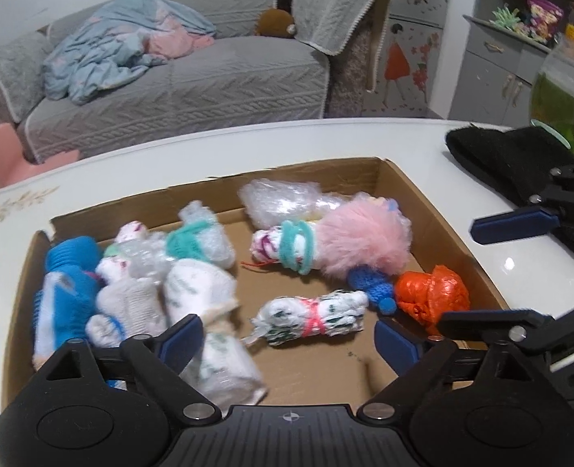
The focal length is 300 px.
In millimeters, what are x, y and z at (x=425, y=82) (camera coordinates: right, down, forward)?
(734, -821, 1369)

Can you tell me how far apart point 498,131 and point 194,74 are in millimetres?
938

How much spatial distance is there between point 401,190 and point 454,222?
9.0 cm

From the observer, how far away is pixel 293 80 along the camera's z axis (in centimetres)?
99.7

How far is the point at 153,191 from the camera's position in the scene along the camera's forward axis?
0.23 metres

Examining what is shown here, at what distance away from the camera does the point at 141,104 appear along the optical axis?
88.4cm

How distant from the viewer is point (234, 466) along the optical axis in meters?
0.04

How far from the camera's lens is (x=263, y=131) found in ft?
1.31

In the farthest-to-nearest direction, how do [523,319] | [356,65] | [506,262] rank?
1. [356,65]
2. [506,262]
3. [523,319]

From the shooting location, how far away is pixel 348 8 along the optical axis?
837mm

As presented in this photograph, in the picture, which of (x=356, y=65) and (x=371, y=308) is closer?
(x=371, y=308)

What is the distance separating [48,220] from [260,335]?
299mm

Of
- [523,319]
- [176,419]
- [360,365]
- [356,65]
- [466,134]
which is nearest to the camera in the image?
[176,419]

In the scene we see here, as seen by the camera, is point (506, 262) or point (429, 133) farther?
point (429, 133)

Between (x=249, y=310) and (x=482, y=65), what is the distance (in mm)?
1495

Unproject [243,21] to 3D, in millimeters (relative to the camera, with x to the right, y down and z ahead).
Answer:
(-215, -1045, 1223)

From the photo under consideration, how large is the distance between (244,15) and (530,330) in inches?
63.25

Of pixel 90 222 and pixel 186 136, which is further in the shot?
pixel 186 136

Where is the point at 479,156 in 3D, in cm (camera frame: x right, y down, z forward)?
(24.8, -10.3, 32.9)

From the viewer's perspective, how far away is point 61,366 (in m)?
0.07

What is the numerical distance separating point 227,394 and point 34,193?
15.75 inches

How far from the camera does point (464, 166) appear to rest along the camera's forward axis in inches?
13.95

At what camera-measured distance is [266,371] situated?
177mm
